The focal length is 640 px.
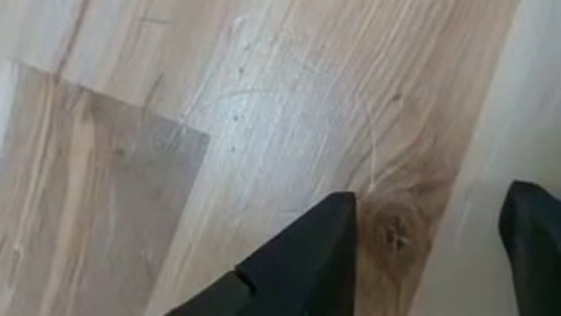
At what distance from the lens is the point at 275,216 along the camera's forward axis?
0.107 metres

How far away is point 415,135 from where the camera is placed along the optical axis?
0.100m

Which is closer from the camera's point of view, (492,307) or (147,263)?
(492,307)

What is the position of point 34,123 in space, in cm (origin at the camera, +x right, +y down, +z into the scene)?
(-4.1, -0.6, 11.7)

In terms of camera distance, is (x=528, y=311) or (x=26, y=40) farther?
(x=26, y=40)

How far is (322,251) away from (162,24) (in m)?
0.051

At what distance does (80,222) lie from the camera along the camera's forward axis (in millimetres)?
115

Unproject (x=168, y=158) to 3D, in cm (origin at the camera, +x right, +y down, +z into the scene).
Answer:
(-1.8, 0.0, 11.1)

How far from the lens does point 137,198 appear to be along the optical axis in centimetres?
11.3

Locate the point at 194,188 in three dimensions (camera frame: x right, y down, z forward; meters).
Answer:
(-0.014, 0.005, 0.110)

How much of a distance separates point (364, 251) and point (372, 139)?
18 mm

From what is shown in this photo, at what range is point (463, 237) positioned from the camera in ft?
0.326

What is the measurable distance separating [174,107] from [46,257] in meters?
0.034

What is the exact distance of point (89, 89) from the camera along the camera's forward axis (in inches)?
4.48

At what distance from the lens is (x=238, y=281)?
0.246ft

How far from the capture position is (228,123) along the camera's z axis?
10.8cm

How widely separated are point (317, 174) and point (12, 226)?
0.054 metres

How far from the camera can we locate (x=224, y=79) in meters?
0.108

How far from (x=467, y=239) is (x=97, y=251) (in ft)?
0.202

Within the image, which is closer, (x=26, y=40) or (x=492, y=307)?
(x=492, y=307)

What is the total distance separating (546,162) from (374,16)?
36 mm
